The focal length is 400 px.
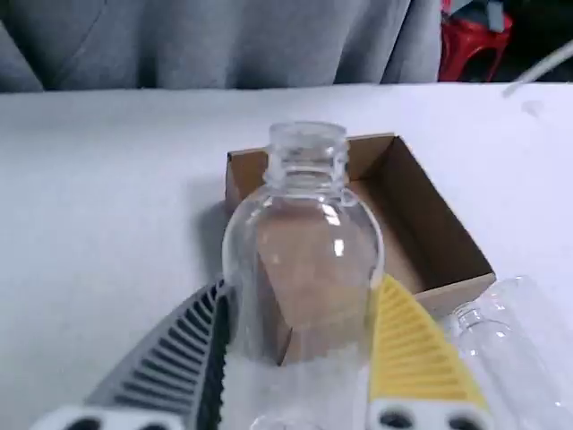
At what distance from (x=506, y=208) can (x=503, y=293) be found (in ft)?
0.354

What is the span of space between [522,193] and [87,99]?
0.466 metres

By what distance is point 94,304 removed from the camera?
283 millimetres

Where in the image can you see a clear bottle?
(302,252)

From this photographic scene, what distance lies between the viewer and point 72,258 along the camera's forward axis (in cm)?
30.4

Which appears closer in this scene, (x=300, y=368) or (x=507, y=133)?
(x=300, y=368)

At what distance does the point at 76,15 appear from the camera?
1.146ft

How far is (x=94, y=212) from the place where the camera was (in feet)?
1.085

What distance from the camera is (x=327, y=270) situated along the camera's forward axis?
0.101 m

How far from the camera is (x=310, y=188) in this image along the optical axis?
100 millimetres

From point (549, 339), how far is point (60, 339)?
1.181ft

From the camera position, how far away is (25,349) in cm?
25.6

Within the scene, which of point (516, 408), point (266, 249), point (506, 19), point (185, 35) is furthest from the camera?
point (506, 19)

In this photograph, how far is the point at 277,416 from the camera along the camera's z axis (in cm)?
11.5

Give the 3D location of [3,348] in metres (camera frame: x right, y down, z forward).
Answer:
(-0.179, 0.083, 0.254)

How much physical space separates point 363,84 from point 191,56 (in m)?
0.225

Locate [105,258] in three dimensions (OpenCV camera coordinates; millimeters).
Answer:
(-138, 32, 307)

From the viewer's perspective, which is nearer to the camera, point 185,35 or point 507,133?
point 185,35
